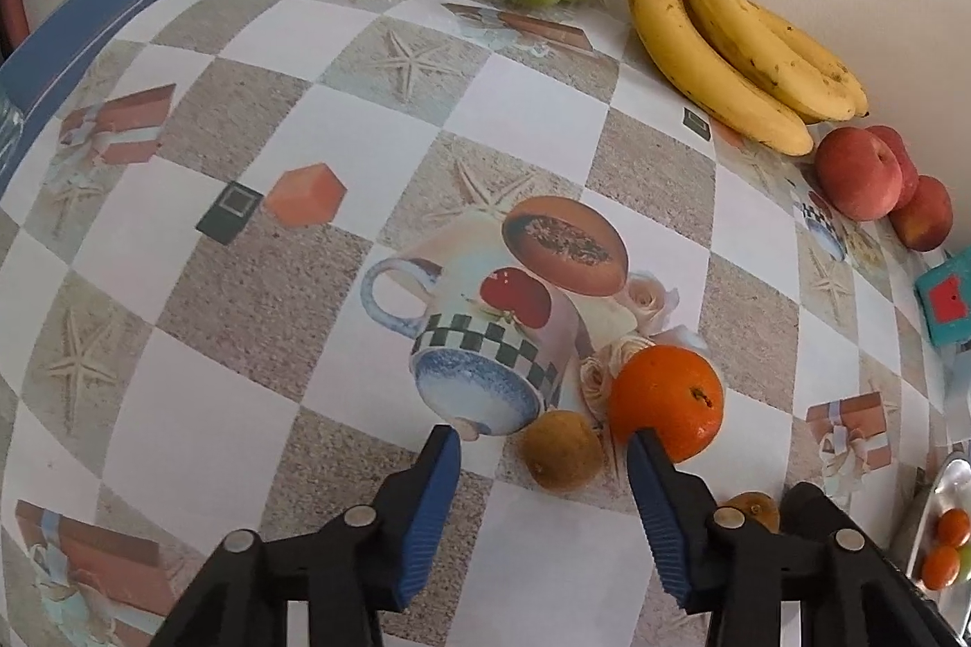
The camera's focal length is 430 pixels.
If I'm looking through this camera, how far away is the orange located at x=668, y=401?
Estimated at 0.123 metres.

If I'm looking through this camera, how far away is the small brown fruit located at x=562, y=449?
Estimated at 0.118 metres.

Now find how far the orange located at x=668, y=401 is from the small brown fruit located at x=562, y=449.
About 0.035 metres apart.

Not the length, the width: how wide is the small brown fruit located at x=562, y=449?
Probably around 0.023 metres.

